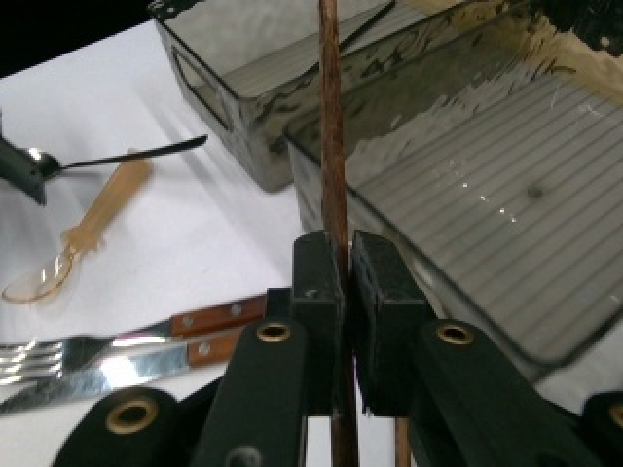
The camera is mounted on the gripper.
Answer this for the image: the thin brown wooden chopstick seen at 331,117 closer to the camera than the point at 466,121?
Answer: yep
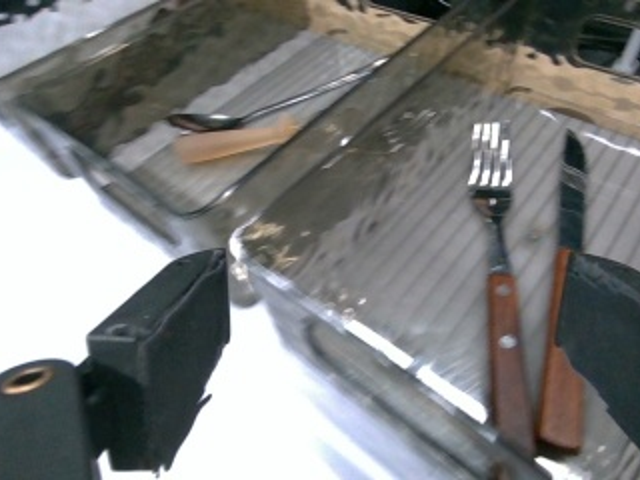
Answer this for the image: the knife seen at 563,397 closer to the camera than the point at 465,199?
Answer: yep
